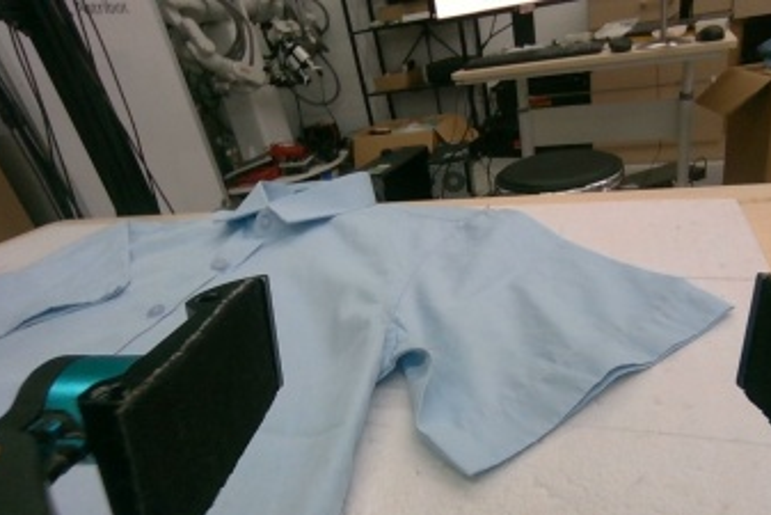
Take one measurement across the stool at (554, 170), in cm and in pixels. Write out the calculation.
True size ≈ 30.2 cm
Edges: (499, 173), (622, 168)
Apparent size = √((622 - 499)² + (173 - 168)²) = 123 px
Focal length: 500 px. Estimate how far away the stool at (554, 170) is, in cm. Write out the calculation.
Distance from the camera = focal length × true size / apparent size = 500 × 30.2 / 123 = 122.8 cm
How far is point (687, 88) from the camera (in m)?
1.706
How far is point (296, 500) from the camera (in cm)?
18.9
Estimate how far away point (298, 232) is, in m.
0.445
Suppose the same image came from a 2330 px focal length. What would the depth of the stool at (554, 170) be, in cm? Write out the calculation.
Distance from the camera = focal length × true size / apparent size = 2330 × 30.2 / 123 = 572.1 cm
